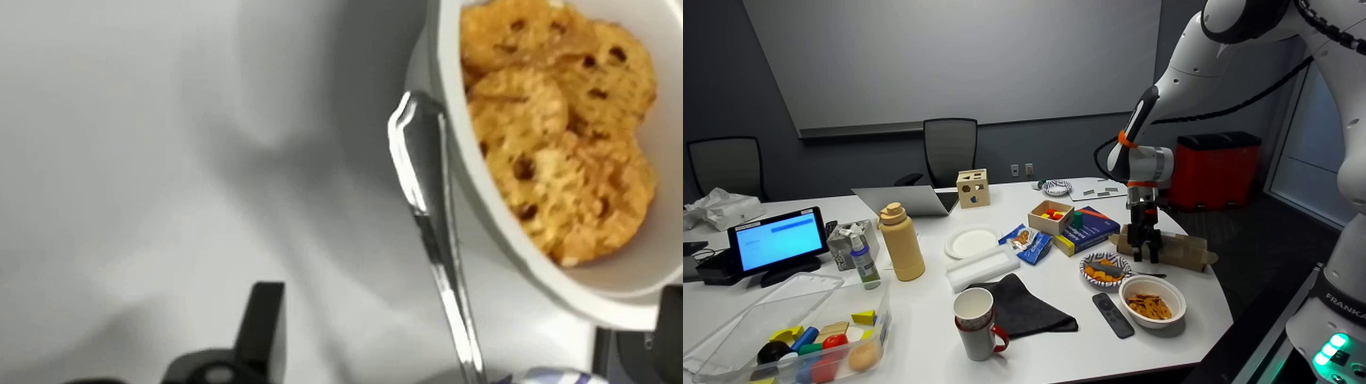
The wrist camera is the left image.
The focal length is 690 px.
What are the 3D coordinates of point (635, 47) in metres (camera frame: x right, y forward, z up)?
(0.114, 0.273, 0.056)

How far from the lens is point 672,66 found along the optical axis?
0.911 ft

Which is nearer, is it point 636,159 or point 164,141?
point 164,141

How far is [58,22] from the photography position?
0.656 feet

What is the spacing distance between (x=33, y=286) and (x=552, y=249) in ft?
0.560

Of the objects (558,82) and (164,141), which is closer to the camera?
(164,141)

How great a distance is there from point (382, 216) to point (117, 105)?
0.097m

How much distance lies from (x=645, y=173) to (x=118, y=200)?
7.76 inches

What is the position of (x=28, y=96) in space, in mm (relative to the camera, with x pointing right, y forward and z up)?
(-87, 193, 27)

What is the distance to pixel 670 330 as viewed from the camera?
151mm

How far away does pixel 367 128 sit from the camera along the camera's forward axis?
0.815 ft

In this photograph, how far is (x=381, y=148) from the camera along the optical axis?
250 mm

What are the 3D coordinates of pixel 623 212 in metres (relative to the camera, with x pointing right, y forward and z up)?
(0.104, 0.254, -0.008)

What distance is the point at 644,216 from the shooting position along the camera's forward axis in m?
0.255

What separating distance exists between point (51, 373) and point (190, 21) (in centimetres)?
11.3

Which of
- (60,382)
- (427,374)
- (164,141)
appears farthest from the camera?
(427,374)

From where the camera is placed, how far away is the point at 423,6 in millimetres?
271

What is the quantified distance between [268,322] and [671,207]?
196mm

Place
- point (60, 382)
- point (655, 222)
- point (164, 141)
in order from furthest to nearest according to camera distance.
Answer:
1. point (655, 222)
2. point (164, 141)
3. point (60, 382)

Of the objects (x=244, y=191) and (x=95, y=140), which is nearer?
(x=95, y=140)

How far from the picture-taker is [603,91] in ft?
0.831

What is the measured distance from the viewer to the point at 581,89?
0.250 metres

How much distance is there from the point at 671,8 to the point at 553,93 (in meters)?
0.076
